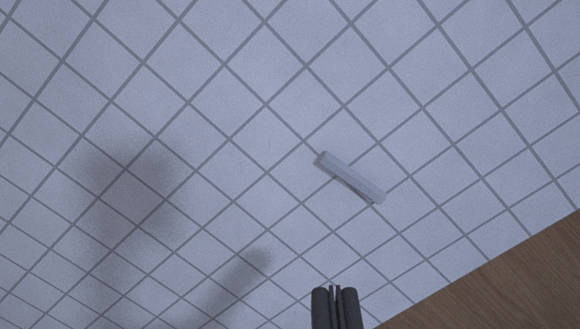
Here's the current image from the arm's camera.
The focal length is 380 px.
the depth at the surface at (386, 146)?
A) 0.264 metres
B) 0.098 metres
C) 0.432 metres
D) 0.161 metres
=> D) 0.161 metres
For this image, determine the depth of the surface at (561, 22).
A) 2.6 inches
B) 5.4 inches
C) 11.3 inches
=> B) 5.4 inches
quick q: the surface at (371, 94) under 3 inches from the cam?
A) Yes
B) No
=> B) No
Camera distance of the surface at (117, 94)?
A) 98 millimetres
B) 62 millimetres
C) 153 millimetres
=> C) 153 millimetres
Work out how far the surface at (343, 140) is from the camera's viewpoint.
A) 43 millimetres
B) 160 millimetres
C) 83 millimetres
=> B) 160 millimetres
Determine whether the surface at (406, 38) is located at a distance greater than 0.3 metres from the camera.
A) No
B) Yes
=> A) No
